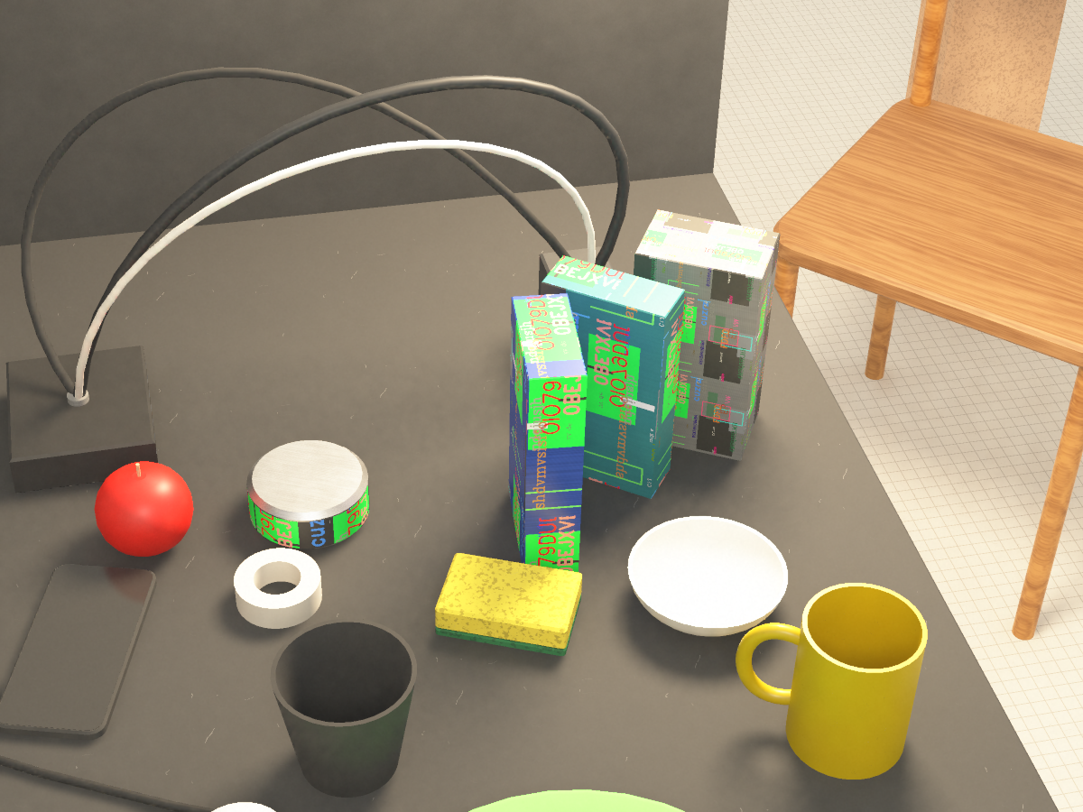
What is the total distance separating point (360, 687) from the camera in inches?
46.36

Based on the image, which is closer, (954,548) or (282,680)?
(282,680)

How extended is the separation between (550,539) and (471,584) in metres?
0.064

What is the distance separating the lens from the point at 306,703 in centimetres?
116.6

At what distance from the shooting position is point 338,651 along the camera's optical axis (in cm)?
116.3

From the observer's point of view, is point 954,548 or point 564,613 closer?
point 564,613

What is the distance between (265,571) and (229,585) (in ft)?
0.092

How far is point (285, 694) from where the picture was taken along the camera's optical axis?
1137 millimetres

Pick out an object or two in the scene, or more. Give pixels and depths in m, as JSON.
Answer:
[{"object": "box", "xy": [546, 430], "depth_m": 1.218}, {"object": "can", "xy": [308, 494], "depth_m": 1.309}]

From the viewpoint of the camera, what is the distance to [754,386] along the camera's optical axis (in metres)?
1.380

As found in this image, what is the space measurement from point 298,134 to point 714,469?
1.633 ft

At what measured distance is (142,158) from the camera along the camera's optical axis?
5.277ft

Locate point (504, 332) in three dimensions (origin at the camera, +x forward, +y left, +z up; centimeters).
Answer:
(151.7, 2.9, 5.9)

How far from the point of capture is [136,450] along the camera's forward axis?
1.355 m

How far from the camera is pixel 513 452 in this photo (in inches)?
51.82

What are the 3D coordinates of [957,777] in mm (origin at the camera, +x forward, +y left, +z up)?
(1171, -258, -230)

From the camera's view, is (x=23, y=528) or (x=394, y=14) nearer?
(x=23, y=528)

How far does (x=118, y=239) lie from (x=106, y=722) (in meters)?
0.550
